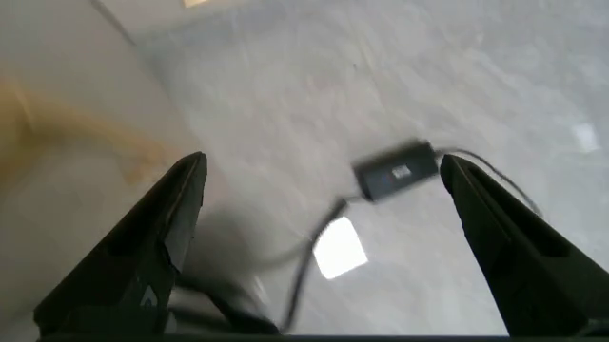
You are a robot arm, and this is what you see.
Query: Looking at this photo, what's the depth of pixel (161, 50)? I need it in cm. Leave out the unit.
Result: 74.0
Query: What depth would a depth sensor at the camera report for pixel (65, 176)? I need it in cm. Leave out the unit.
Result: 71.5
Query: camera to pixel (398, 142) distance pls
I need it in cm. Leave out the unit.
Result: 80.7
